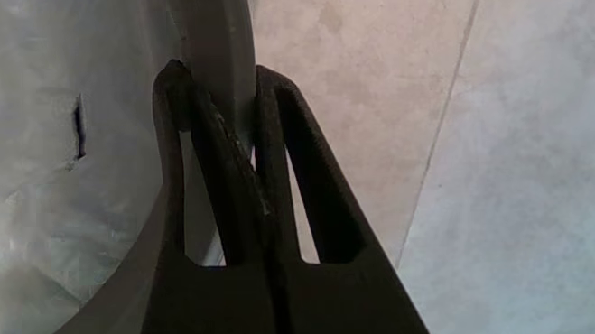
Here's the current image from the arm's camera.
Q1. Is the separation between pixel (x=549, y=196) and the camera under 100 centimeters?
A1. yes

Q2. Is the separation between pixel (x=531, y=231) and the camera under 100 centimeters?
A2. yes

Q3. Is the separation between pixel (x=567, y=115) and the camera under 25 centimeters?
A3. no

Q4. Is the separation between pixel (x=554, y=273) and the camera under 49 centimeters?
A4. no

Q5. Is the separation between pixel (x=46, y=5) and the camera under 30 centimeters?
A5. yes

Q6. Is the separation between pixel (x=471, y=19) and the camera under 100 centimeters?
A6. yes

